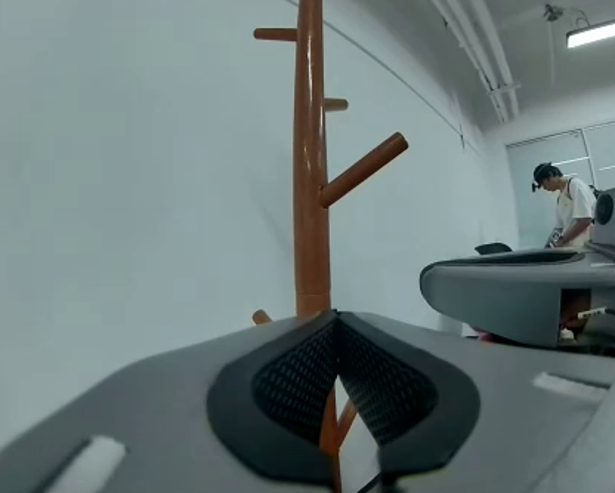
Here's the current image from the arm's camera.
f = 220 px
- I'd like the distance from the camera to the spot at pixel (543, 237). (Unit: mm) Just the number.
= 1887
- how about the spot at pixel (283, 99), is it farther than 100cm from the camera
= No
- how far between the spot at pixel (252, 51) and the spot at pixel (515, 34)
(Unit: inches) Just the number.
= 122.7
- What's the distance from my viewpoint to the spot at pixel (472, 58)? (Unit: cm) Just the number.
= 112.5
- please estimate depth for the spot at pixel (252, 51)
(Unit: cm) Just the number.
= 48.8
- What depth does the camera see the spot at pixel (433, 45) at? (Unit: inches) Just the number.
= 57.4
